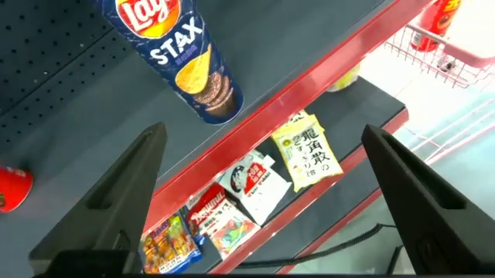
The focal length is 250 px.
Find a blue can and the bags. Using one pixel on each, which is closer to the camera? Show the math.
Blue can: pixel (182, 57), depth: about 22.0 cm
Bags: pixel (310, 150), depth: about 67.4 cm
Compare the depths: 22.0 < 67.4
Closer to the camera: blue can
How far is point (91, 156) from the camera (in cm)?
37.9
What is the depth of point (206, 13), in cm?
44.9
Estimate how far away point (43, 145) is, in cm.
43.9
